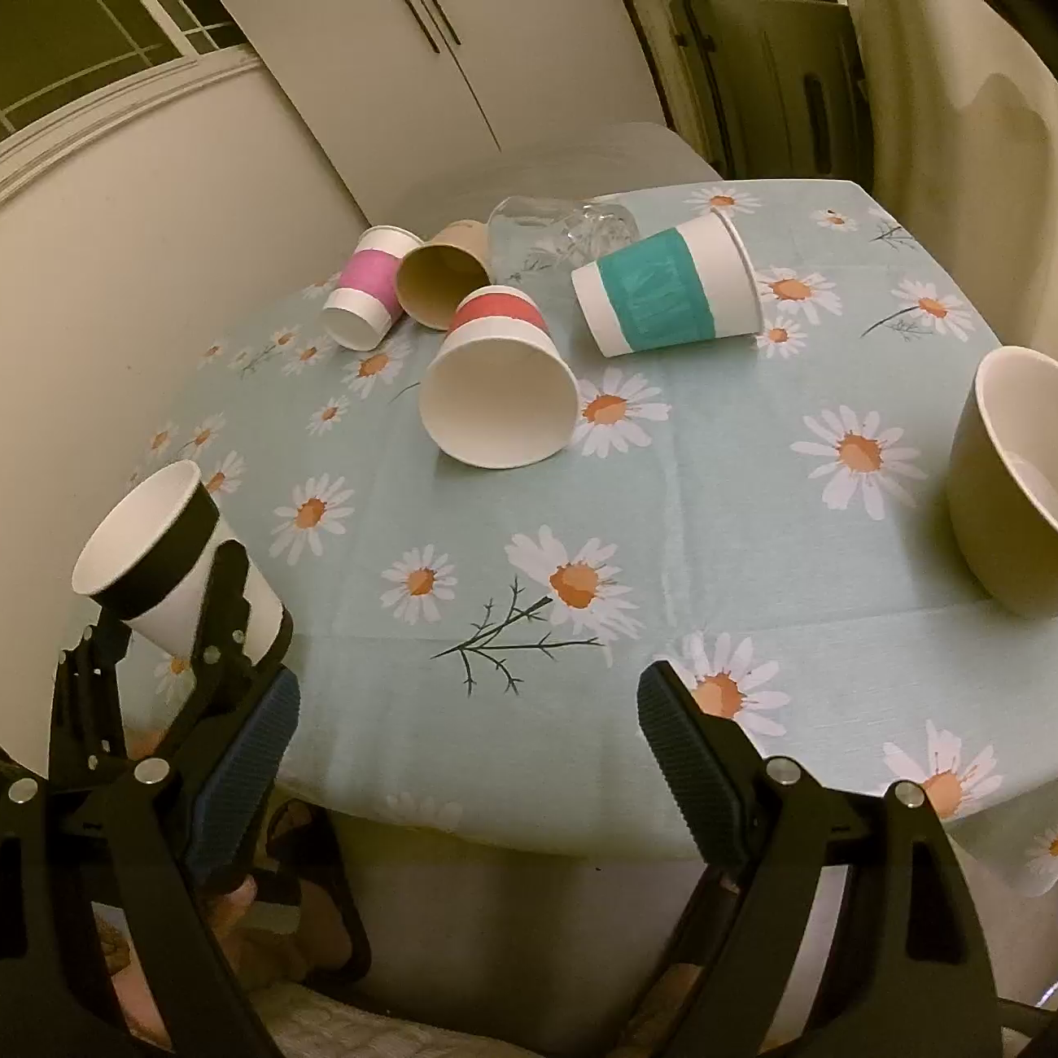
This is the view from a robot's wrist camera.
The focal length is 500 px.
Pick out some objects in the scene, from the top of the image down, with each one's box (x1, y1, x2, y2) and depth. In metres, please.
1. white cup with teal band: [571, 210, 763, 357]; 0.197 m
2. brown paper cup: [396, 220, 489, 330]; 0.320 m
3. white cup with pink band: [321, 225, 422, 351]; 0.335 m
4. white cup with red band: [419, 285, 579, 469]; 0.218 m

